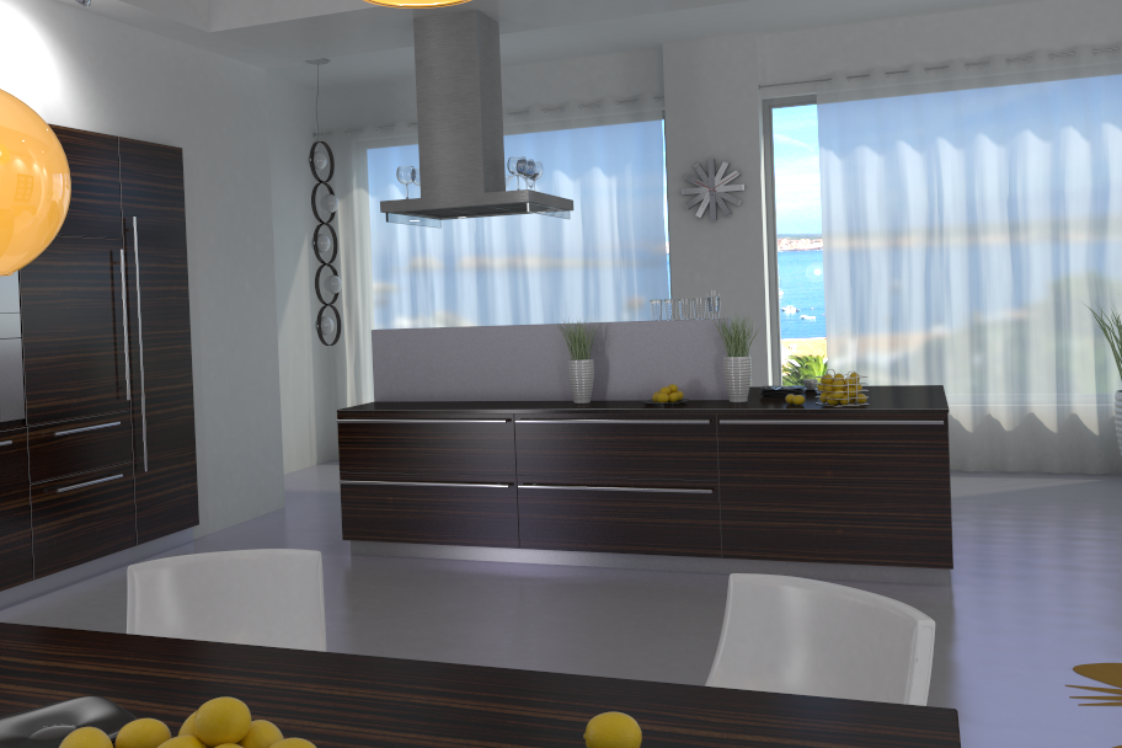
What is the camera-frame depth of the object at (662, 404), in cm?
590.7
